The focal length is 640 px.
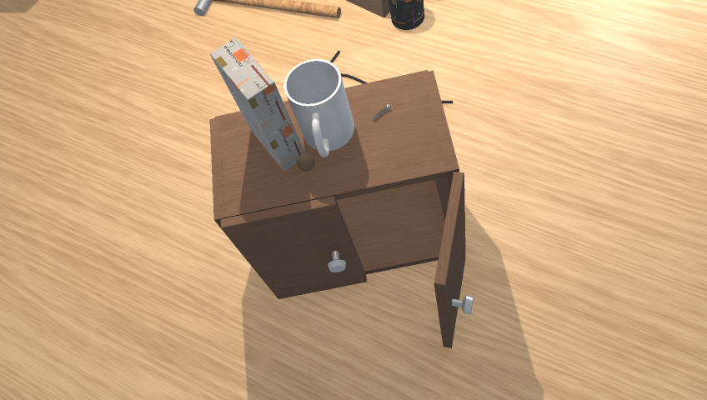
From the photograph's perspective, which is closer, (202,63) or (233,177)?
(233,177)

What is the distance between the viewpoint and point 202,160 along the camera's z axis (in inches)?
50.52

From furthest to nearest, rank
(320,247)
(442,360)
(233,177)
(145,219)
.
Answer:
1. (145,219)
2. (442,360)
3. (320,247)
4. (233,177)

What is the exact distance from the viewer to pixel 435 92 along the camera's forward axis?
0.90 meters

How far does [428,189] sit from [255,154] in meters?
0.37

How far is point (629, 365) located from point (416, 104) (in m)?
0.52

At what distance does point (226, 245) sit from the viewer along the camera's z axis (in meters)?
1.18

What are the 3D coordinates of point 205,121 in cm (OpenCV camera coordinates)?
(-30.9, -16.4, 132.8)

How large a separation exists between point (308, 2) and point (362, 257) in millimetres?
623

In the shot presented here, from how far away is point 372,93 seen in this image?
3.017 feet

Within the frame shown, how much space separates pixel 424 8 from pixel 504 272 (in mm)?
622

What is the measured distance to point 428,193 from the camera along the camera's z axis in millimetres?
1148

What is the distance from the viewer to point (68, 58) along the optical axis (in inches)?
58.26

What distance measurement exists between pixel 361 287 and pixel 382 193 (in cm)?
17.9

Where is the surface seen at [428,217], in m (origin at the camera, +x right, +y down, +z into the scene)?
(0.132, 0.030, 1.127)

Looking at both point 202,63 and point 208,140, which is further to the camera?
point 202,63

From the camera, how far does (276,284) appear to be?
3.459 feet

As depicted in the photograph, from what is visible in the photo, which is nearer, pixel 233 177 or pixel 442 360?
pixel 233 177

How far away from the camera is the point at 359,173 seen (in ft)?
2.82

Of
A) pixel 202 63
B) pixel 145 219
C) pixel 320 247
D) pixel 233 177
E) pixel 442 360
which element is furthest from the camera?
pixel 202 63

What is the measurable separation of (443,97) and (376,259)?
371 millimetres

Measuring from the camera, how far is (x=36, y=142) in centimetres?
137.6

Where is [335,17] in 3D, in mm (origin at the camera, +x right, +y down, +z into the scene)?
(-39, -399, 1393)
